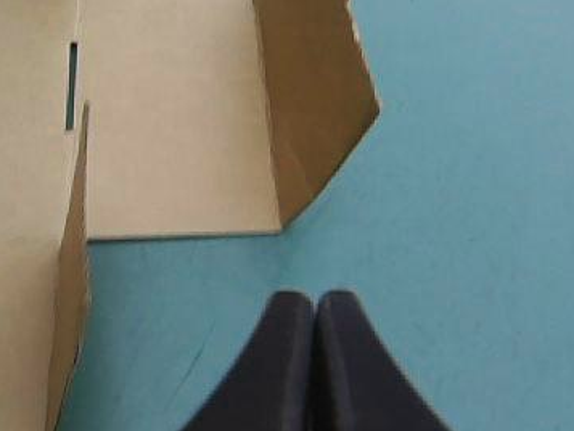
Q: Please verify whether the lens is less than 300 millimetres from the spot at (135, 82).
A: No.
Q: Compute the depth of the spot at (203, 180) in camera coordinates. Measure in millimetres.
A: About 402 millimetres.
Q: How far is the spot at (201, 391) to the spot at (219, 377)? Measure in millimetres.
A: 10 millimetres or so.
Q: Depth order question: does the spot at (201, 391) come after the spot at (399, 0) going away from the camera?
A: No.
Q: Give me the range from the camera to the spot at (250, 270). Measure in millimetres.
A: It's about 380 millimetres away.
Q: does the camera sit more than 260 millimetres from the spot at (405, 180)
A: Yes.
